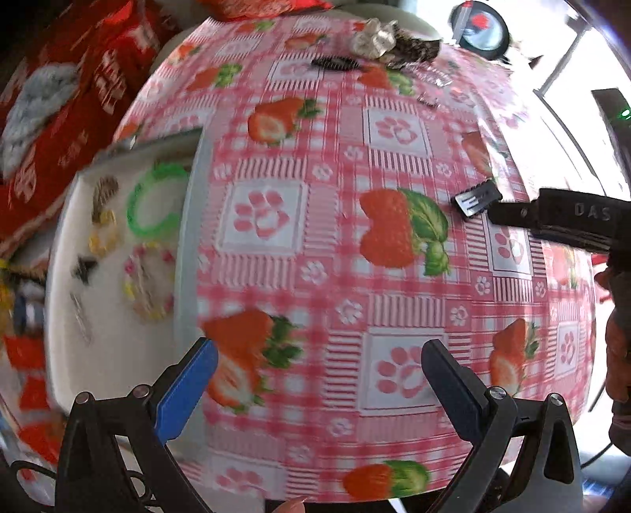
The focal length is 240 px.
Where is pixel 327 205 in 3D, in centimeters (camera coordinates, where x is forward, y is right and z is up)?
(20.5, 0.8, 5.5)

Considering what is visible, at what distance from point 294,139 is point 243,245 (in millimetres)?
122

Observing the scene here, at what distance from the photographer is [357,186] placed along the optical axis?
0.210 m

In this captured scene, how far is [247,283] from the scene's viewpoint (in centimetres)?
18.8

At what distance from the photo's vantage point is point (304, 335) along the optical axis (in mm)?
180

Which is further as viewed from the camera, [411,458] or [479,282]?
[479,282]

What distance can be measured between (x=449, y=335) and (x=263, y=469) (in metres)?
0.196

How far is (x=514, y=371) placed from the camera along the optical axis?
6.66 inches

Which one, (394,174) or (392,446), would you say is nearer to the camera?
(392,446)

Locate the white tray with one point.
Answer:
[114,355]

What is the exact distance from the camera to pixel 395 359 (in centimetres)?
17.6

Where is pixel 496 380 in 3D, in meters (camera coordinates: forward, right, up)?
(0.168, 0.171, -0.106)

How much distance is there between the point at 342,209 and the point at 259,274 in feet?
0.291

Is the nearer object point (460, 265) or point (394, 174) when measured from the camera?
point (460, 265)

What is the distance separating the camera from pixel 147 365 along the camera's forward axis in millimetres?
163

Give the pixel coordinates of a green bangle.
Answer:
(152, 201)

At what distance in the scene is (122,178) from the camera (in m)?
0.205

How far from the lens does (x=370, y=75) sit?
0.259m

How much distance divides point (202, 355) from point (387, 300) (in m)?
0.141
